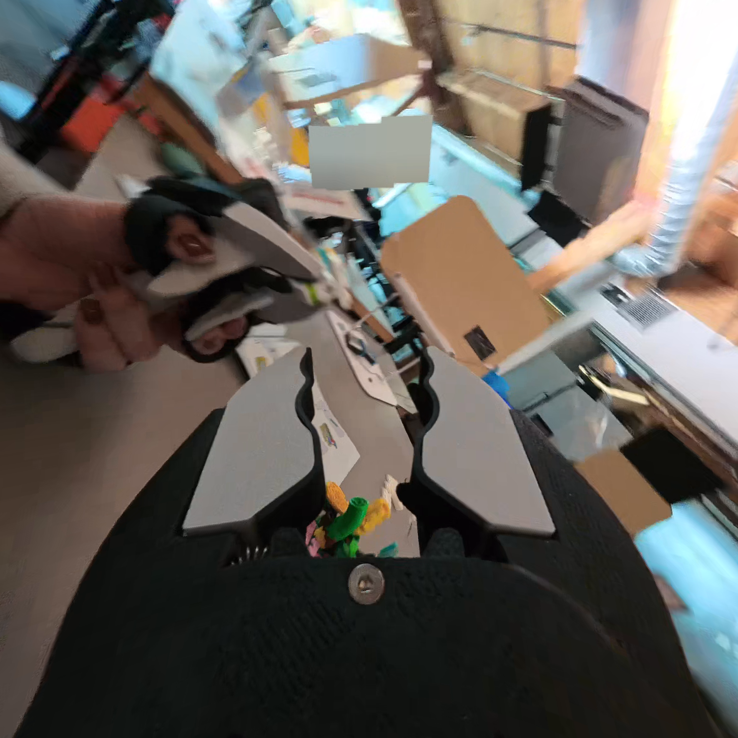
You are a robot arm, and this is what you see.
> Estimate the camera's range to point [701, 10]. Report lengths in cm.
163.0 centimeters
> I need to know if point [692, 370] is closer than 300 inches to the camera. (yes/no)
yes
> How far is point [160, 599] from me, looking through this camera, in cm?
5.1 centimeters
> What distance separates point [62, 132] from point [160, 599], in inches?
78.9 inches
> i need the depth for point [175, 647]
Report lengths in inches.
1.7 inches
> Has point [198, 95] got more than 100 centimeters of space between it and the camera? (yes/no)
no
